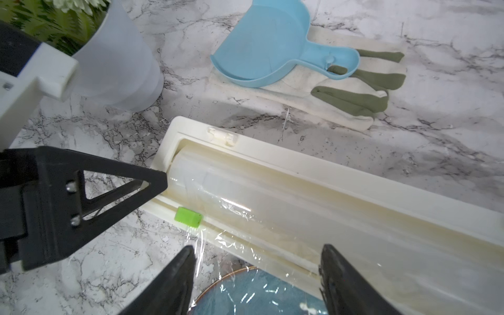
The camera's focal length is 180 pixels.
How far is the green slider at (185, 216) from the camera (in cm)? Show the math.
True size ≈ 2.3 cm
Endpoints: (176, 212), (200, 222)
Apparent size = √((200 − 176)² + (222 − 212)²) = 26 px
Distance from the camera = focal length × true size / apparent size = 180 × 2.3 / 26 = 15.9 cm
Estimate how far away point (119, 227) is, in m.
0.245
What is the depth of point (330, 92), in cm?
23.1
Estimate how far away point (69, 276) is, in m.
0.240
